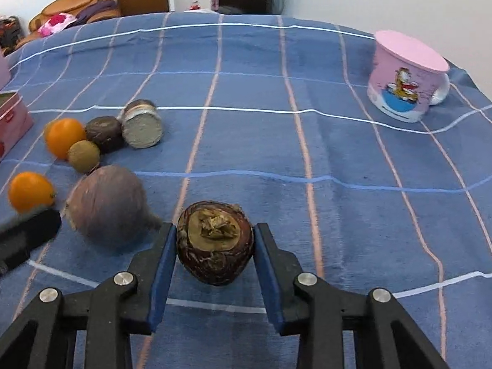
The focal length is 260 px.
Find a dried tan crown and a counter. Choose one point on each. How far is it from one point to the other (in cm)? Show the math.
Dried tan crown: at (213, 242), depth ≈ 10.6 cm
Counter: at (334, 143), depth ≈ 20.6 cm
Offset across the image ≈ 11.8 cm
Depth offset = 20.6 - 10.6 = 10.0 cm
Total distance = sqrt(offset across the image^2 + depth offset^2) = sqrt(11.8^2 + 10.0^2) = 15.5 cm
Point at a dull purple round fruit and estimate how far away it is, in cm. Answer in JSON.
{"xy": [109, 206], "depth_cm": 12.8}
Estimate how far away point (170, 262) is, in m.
0.10
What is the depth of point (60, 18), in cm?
253.9
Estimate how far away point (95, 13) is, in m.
2.71
